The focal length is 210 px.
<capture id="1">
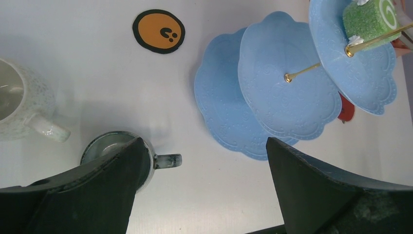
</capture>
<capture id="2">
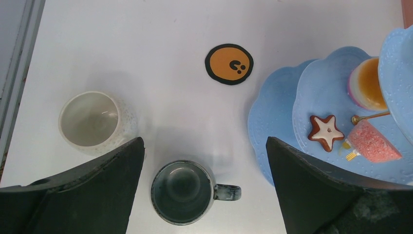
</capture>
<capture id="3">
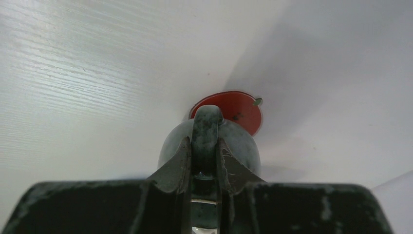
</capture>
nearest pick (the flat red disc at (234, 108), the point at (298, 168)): The flat red disc at (234, 108).
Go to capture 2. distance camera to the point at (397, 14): 451 mm.
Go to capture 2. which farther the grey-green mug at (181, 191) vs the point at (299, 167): The grey-green mug at (181, 191).
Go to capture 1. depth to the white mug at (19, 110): 213 mm.
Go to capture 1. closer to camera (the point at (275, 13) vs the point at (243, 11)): The point at (275, 13).
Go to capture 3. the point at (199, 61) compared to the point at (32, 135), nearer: The point at (199, 61).
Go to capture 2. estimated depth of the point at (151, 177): 342 mm.
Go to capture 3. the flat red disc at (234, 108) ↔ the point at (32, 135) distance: 214 mm.
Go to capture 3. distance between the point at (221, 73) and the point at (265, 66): 40 mm.
